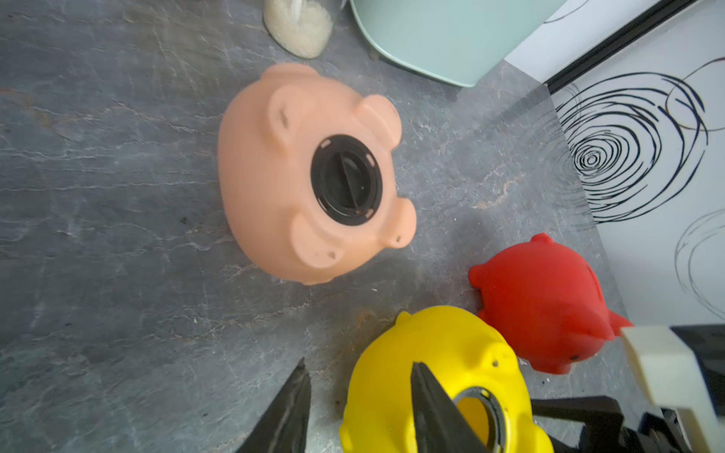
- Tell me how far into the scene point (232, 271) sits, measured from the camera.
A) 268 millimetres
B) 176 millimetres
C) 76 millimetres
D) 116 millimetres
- B
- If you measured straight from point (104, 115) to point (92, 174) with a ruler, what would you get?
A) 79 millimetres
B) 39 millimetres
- B
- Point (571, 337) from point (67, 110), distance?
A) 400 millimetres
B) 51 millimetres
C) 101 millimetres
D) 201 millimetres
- A
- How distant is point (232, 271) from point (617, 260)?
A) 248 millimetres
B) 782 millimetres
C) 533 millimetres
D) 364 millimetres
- B
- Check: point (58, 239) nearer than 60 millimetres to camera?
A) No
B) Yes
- A
